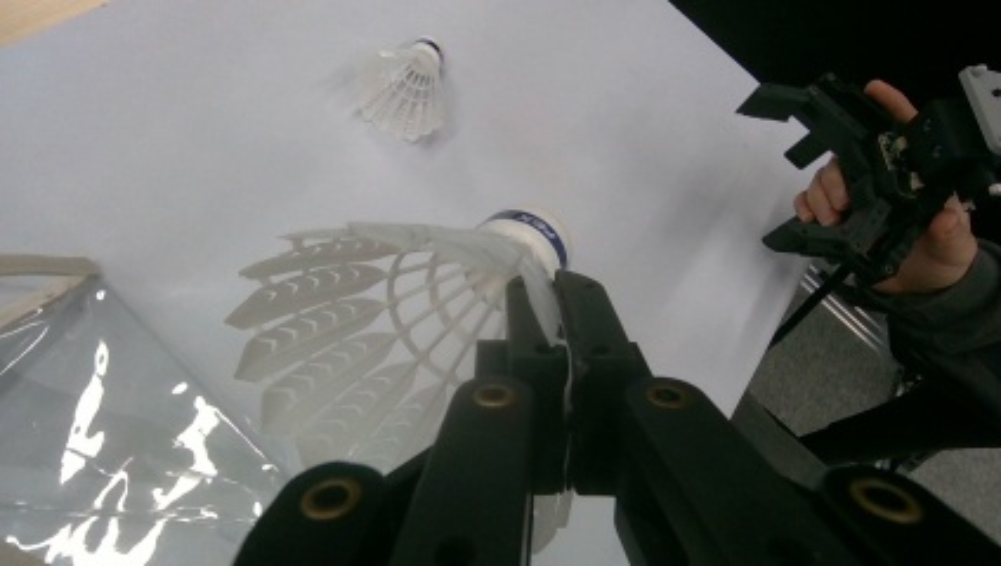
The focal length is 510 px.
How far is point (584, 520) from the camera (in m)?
0.316
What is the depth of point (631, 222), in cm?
40.4
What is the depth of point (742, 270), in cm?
42.5
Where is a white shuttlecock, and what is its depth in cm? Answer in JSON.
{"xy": [402, 88], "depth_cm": 37.6}
